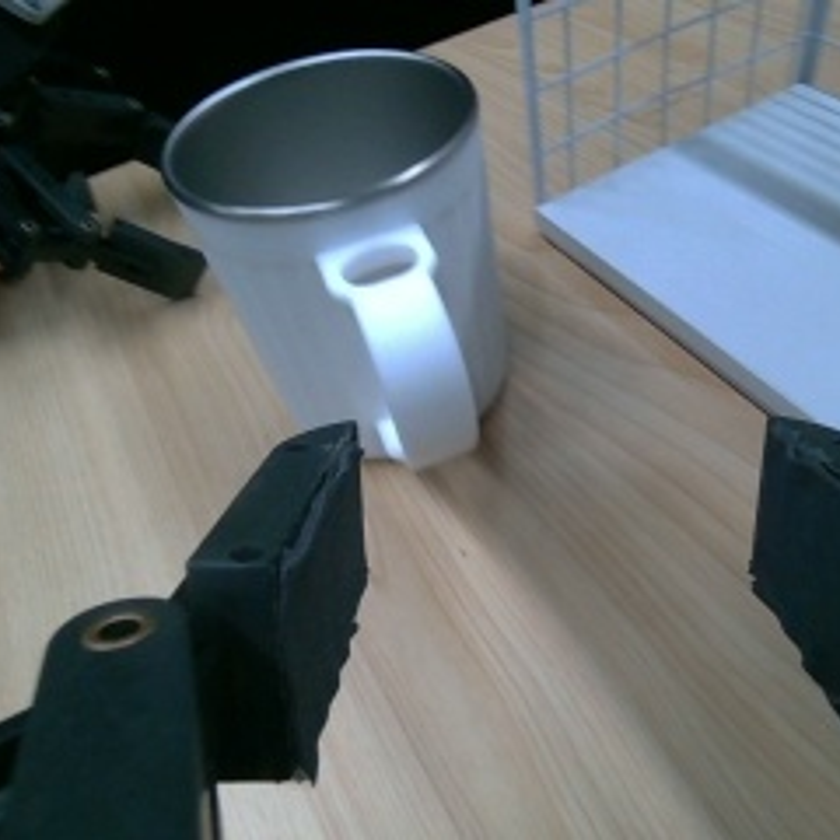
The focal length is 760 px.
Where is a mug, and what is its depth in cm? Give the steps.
Position in the image: (323, 166)
Edge pixels: (218, 279), (492, 245)
Apparent span = √((492 − 218)² + (279 − 245)²) = 276 px
Real span ≈ 7.6 cm
Depth = focal length × real span ÷ apparent span = 760 × 7.6 ÷ 276 = 20.9 cm
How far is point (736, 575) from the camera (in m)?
0.214
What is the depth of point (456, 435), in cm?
19.2
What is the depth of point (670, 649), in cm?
20.3
